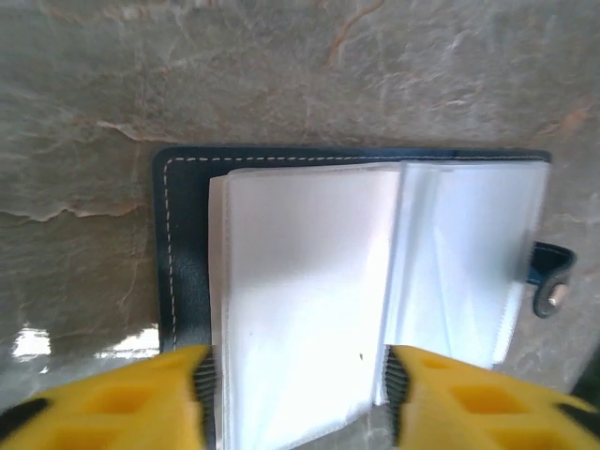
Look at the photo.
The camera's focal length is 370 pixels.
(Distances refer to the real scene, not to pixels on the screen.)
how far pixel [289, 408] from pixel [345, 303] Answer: Looks like 39 mm.
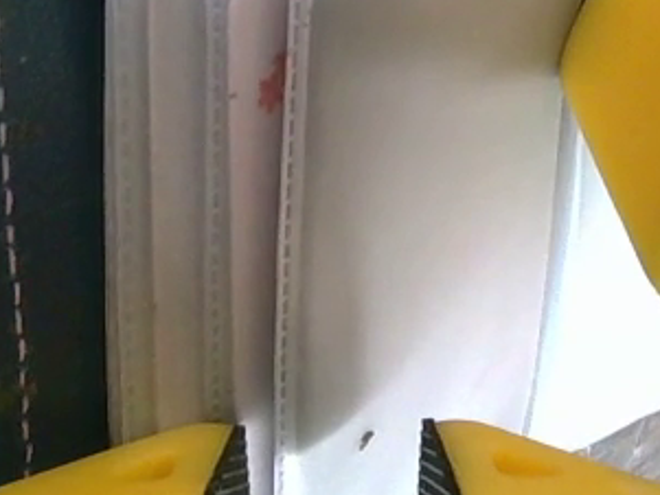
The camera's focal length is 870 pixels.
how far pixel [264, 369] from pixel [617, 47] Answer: Looks like 57 mm.
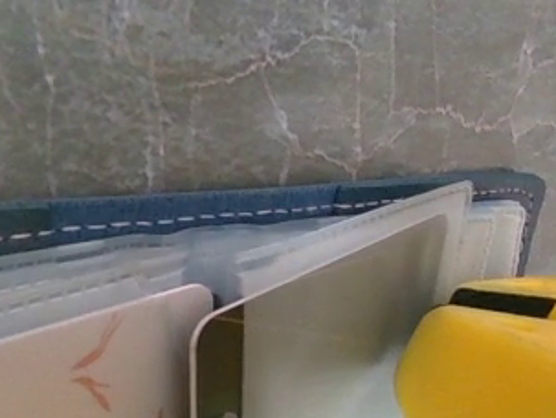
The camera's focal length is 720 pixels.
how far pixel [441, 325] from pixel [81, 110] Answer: Looks like 58 mm.
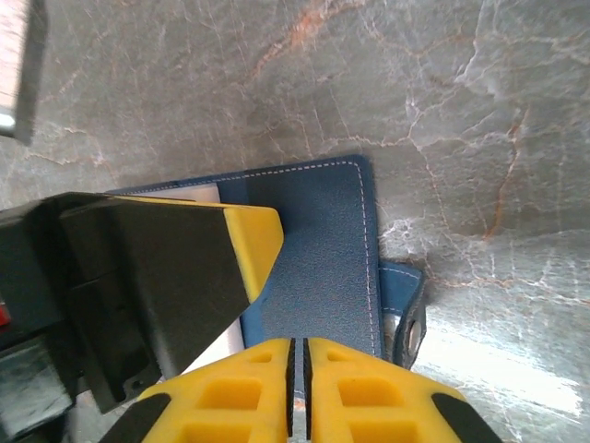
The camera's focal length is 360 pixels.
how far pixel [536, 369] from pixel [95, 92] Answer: Looks like 255 mm.
